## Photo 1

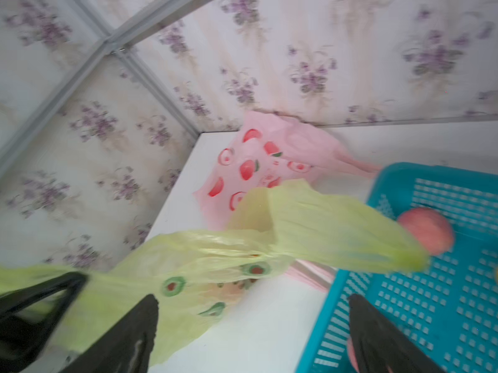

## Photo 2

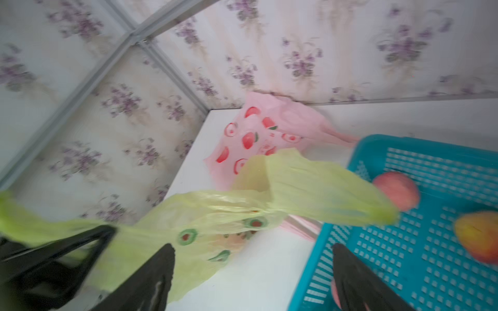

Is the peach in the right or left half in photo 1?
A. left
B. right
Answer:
B. right
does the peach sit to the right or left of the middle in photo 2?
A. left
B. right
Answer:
B. right
